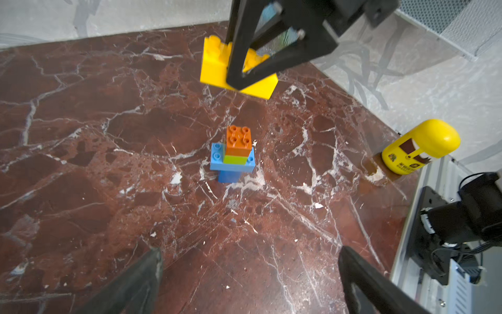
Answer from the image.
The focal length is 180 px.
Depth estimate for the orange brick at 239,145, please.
22.1cm
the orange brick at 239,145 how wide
3.2cm
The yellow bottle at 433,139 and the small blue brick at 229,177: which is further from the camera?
the yellow bottle
